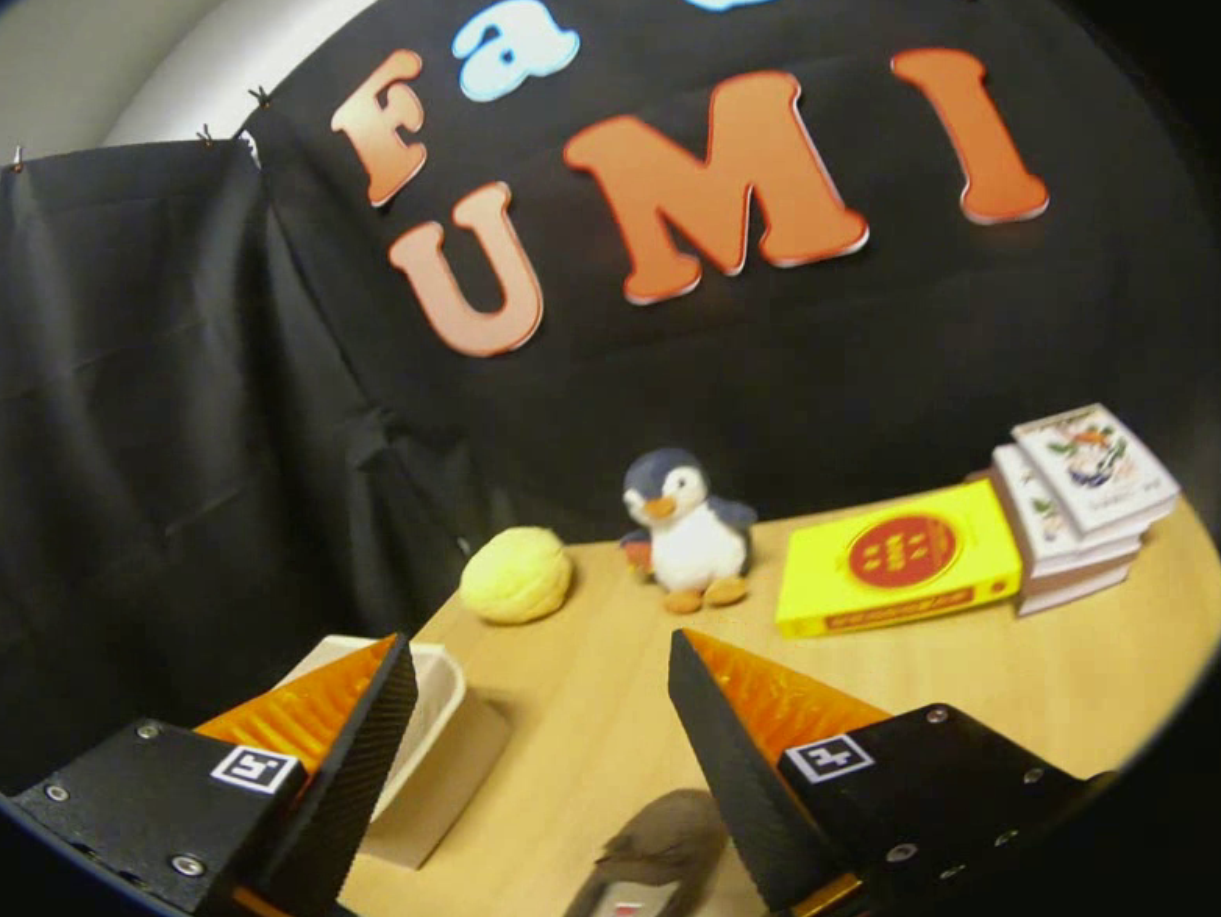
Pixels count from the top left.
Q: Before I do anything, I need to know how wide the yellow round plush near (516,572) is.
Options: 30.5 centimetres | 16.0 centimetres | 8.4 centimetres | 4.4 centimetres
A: 16.0 centimetres
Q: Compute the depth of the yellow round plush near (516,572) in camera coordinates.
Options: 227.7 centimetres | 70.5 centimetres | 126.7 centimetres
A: 70.5 centimetres
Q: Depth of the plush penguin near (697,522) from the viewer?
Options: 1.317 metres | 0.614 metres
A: 0.614 metres
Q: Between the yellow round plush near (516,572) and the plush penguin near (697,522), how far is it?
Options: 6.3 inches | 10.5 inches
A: 10.5 inches
